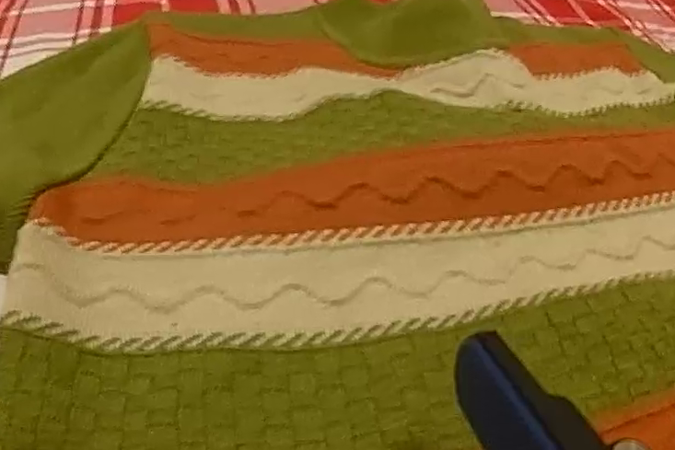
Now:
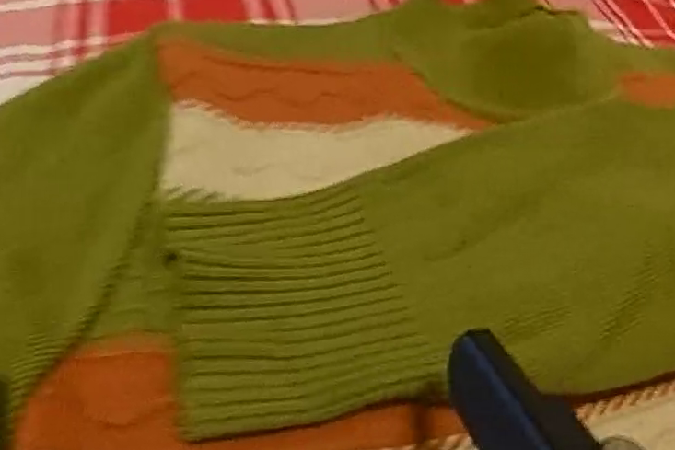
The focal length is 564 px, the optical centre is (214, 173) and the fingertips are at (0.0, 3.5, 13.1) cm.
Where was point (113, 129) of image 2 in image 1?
[112, 77]
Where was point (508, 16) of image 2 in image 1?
out of view
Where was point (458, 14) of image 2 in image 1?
[380, 5]
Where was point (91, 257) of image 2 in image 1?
[89, 140]
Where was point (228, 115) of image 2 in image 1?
[192, 66]
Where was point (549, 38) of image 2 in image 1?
[444, 9]
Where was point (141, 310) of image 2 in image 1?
[121, 163]
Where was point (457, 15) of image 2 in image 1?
[379, 6]
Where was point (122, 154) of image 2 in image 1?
[116, 91]
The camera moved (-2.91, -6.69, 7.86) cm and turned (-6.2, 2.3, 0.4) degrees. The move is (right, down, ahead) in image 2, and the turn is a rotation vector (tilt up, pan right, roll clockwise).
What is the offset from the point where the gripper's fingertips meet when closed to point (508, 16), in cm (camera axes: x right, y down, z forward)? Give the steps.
In image 1: out of view, so can't triangulate
Depth by eye ≈ 23.9 cm
Right of the camera ≈ 14.3 cm
Down from the camera ≈ -7.7 cm
Offset = (right, down, depth) − fingertips = (14.3, -7.7, 23.9) − (0.0, 3.5, 13.1) = (14.3, -11.2, 10.8) cm
Would closing now pinch that exact spot? no
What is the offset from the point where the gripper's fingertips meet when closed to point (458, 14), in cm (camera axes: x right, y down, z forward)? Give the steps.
In image 1: (380, 5)
Lens distortion: too large to triangulate
Depth by eye ≈ 25.5 cm
Right of the camera ≈ 12.2 cm
Down from the camera ≈ -8.0 cm
Offset = (right, down, depth) − fingertips = (12.2, -8.0, 25.5) − (0.0, 3.5, 13.1) = (12.2, -11.5, 12.4) cm
Would closing now pinch that exact spot? no
